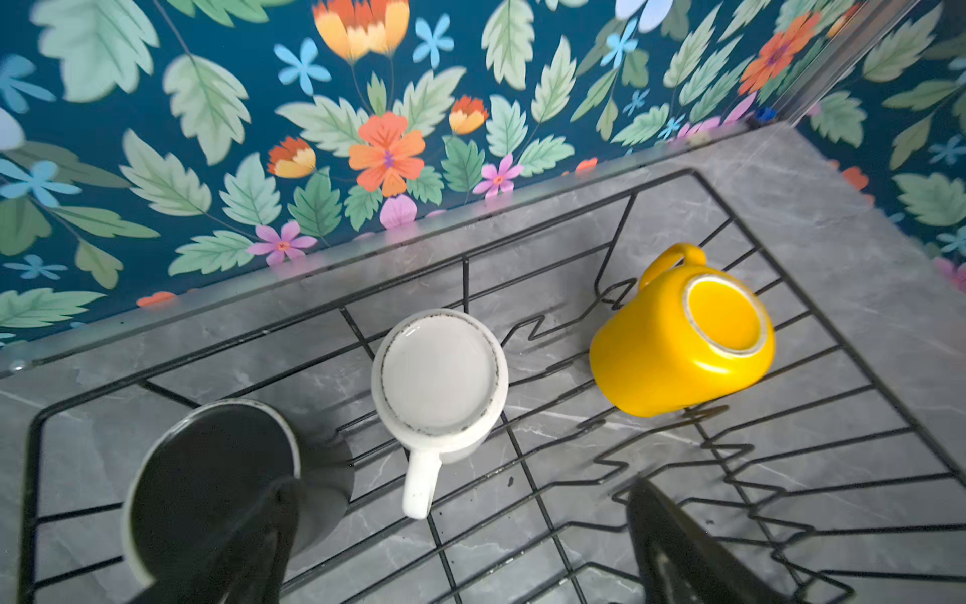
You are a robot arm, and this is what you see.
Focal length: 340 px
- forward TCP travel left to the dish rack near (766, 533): 10.0 centimeters
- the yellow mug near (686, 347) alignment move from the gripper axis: Right: 13.2 centimeters and down: 2.1 centimeters
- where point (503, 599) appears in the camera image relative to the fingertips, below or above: Below
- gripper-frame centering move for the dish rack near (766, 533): Right: 24.5 centimeters and down: 18.5 centimeters
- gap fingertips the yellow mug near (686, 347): 16.8 centimeters
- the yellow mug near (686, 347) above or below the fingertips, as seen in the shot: Above
